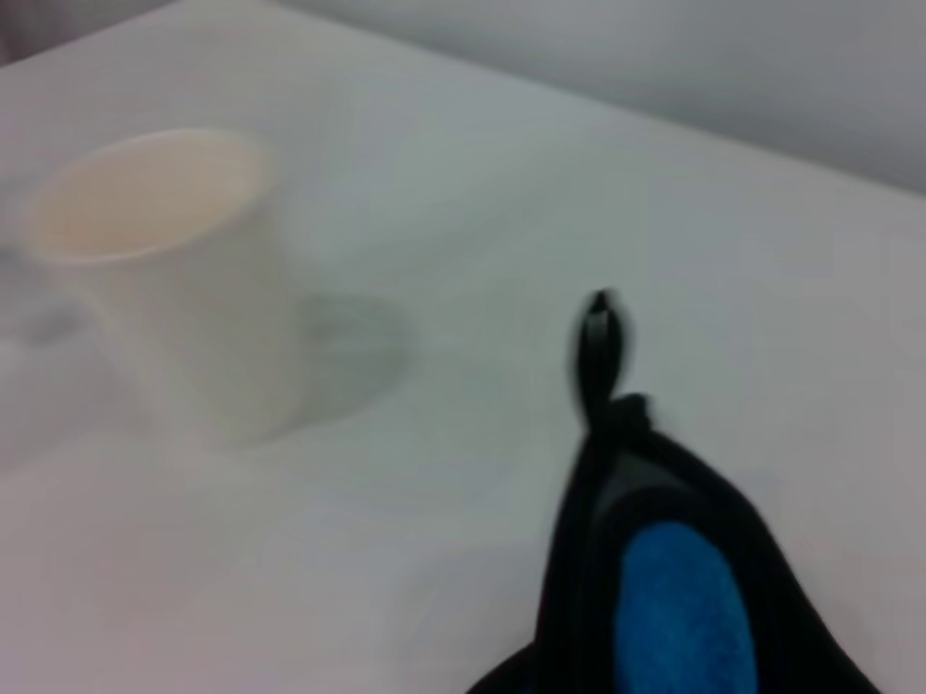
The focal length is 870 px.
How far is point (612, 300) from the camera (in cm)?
36.3
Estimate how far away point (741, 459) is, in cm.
29.3
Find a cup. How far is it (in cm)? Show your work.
Location: (152, 227)
Edges: (135, 138), (194, 433)
Size in the image = √((194 - 135)² + (433 - 138)²) = 301 px
True size ≈ 10.6 cm
Depth = focal length × true size / size in the image = 870 × 10.6 / 301 = 30.6 cm
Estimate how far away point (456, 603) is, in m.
0.27
